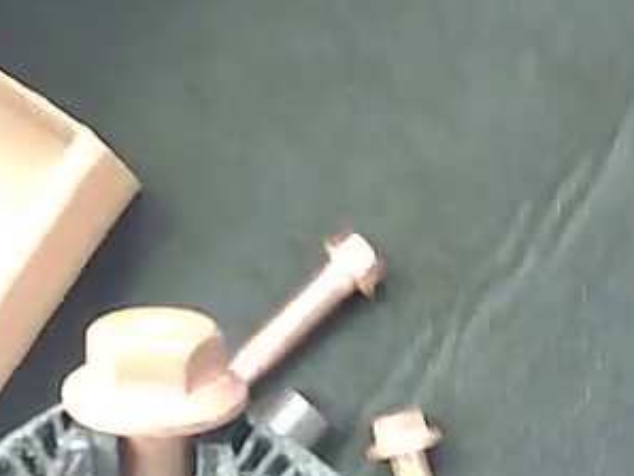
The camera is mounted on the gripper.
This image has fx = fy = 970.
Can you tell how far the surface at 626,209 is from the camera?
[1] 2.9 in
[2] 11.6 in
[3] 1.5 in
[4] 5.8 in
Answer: 2
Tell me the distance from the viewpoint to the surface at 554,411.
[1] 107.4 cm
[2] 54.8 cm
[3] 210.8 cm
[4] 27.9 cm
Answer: 4
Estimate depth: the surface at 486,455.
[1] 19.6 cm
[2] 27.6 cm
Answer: 2
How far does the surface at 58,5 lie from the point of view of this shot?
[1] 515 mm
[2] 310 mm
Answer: 2
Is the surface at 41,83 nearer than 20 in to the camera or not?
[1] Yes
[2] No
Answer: 1
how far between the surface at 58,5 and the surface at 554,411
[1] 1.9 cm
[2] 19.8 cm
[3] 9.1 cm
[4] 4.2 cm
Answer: 2
